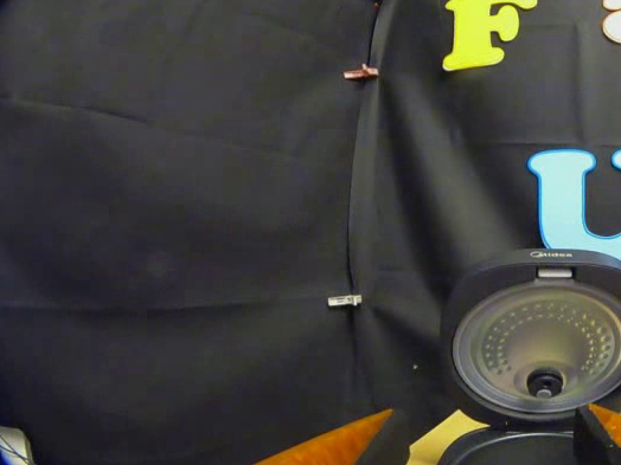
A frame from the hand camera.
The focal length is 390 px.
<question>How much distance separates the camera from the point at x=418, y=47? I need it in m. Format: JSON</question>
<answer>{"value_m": 1.021}</answer>
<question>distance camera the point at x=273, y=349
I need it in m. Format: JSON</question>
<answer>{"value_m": 0.908}</answer>
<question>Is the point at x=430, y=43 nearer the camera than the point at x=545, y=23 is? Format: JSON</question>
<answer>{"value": false}</answer>
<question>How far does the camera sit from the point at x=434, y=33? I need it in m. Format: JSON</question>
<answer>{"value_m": 0.987}</answer>
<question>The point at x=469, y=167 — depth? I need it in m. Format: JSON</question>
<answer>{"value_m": 0.901}</answer>
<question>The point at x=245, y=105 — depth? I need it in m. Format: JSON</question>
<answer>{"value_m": 0.870}</answer>
